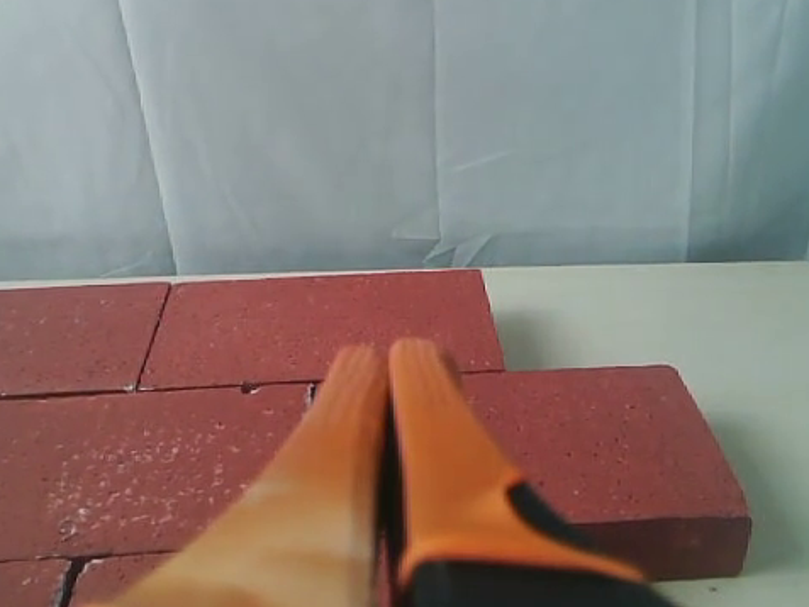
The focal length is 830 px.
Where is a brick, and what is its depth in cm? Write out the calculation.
Pixel: (265, 329)
Opposite edges: (156, 336), (491, 320)
Size in the image = √((491 - 156)² + (336 - 320)²) = 335 px
Physical size ≈ 23.4 cm
Depth = focal length · physical size / size in the image = 830 · 23.4 / 335 = 58.0 cm
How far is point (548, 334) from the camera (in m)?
0.66
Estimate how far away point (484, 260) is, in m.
0.77
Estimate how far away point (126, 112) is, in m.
0.70
